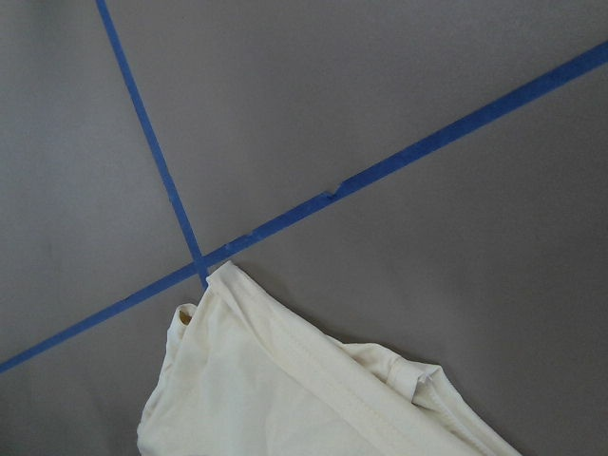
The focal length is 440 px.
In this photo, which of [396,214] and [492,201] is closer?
[492,201]

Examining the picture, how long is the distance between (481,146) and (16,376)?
52.3cm

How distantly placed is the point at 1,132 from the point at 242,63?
32.2 centimetres

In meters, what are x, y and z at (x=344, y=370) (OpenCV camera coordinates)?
(0.026, 0.095, 0.289)

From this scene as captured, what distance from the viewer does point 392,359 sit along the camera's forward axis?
278 millimetres

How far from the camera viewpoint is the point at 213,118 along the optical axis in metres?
0.341

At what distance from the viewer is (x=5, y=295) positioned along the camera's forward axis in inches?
19.12

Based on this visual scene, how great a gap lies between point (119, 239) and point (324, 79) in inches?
9.25

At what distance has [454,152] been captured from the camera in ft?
0.853

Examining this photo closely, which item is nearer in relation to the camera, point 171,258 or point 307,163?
point 307,163

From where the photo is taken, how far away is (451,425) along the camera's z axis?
10.44 inches

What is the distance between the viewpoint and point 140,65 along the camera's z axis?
1.231ft

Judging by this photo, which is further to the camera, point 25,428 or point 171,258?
point 25,428

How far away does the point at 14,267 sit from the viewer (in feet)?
1.558

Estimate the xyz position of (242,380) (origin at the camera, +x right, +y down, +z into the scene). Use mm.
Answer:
(-48, 117, 335)

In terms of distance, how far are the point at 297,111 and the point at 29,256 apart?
1.123 ft

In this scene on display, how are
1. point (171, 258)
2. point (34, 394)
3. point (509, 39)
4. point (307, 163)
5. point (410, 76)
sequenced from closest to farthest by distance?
1. point (509, 39)
2. point (410, 76)
3. point (307, 163)
4. point (171, 258)
5. point (34, 394)

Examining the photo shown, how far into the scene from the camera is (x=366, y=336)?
0.965ft

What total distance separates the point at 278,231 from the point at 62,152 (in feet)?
0.839

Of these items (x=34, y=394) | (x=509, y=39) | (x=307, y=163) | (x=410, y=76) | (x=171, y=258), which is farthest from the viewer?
(x=34, y=394)

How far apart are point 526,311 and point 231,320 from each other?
0.658 ft

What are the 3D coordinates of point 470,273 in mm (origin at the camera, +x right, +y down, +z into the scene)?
(98, 27, 259)

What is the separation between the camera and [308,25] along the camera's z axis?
0.300 metres
